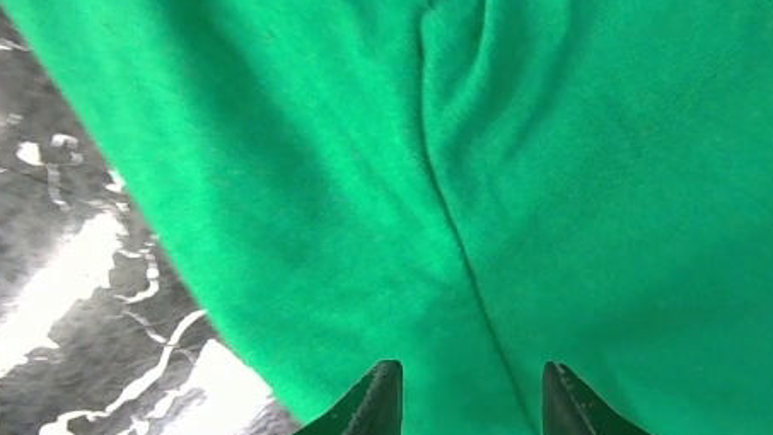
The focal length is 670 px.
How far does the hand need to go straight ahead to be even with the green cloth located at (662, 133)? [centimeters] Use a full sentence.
The green cloth located at (662, 133) lies ahead of the gripper tips, along the gripper axis, by 3.4 cm.

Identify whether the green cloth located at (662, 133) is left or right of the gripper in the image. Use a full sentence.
With respect to the fingers, the green cloth located at (662, 133) is located on the right.

